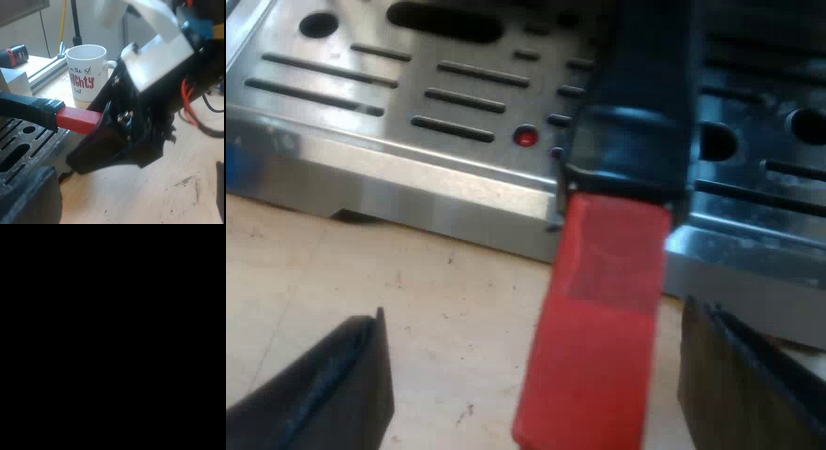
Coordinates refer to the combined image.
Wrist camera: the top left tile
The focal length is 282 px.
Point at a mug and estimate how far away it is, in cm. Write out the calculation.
Position in the image: (86, 70)
Endpoints: (69, 78), (108, 72)
Apparent span = √((108 - 69)² + (78 - 72)²) = 39 px
Physical span ≈ 8.0 cm
Depth = focal length × physical span / apparent span = 282 × 8.0 / 39 = 57.8 cm
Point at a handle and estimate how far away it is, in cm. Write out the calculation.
Position in the image: (27, 107)
Endpoints: (33, 123), (40, 97)
Apparent span = √((40 - 33)² + (123 - 97)²) = 27 px
Physical span ≈ 2.8 cm
Depth = focal length × physical span / apparent span = 282 × 2.8 / 27 = 29.2 cm
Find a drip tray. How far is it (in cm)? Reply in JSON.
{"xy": [9, 154], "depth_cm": 37.8}
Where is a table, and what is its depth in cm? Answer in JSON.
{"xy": [186, 158], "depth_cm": 44.6}
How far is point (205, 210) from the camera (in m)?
0.368
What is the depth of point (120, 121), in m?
0.235
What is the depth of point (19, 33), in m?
1.384
